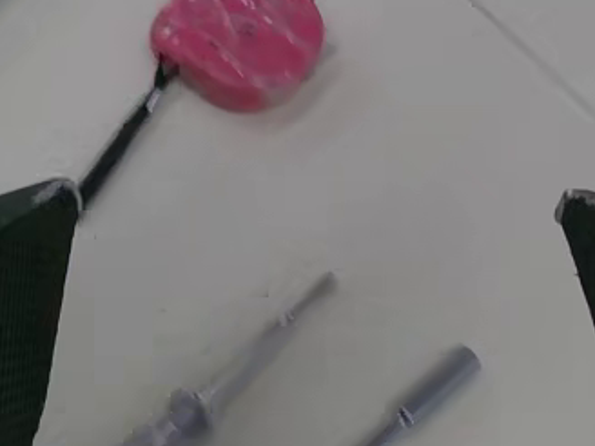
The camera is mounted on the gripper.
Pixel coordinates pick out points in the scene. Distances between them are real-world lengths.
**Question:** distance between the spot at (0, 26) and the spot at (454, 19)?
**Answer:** The spot at (0, 26) and the spot at (454, 19) are 180 mm apart.

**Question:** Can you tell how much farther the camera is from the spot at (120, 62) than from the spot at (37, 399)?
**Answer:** Along the viewing axis, the spot at (120, 62) lies beyond the spot at (37, 399) by 167 mm.

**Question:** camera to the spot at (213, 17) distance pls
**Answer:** The range from the camera to the spot at (213, 17) is 255 mm.

